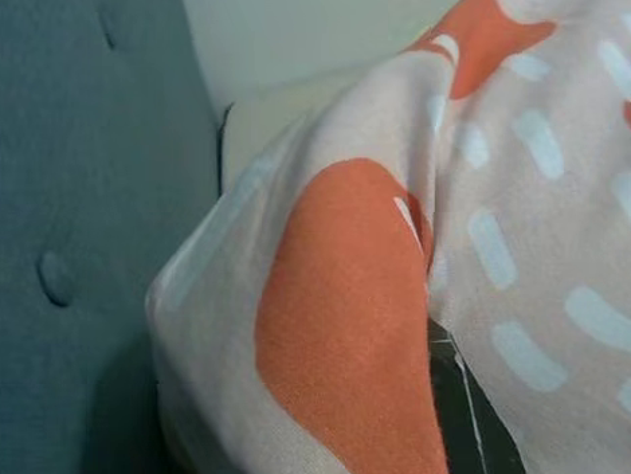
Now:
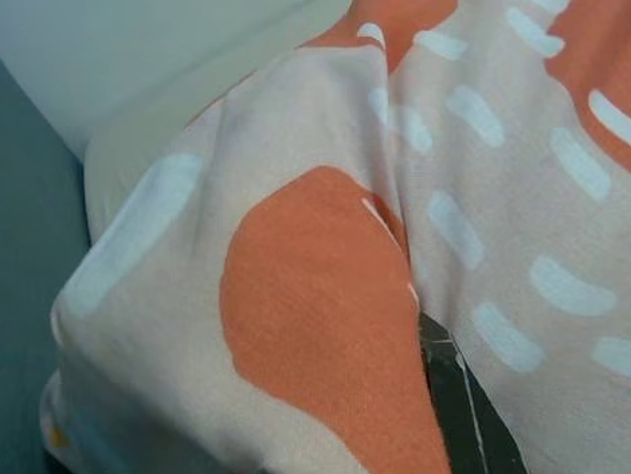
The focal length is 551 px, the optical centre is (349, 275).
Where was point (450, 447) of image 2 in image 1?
on the gripper
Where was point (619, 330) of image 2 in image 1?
moved
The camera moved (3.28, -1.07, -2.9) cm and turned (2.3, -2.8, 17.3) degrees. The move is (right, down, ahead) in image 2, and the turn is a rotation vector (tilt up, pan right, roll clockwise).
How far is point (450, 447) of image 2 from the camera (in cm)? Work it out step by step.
Match in image 1: it moves with the camera, so can't triangulate
Depth: about 7.0 cm
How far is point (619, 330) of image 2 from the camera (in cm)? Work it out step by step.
Match in image 1: it moved, so can't triangulate
Depth: about 8.8 cm
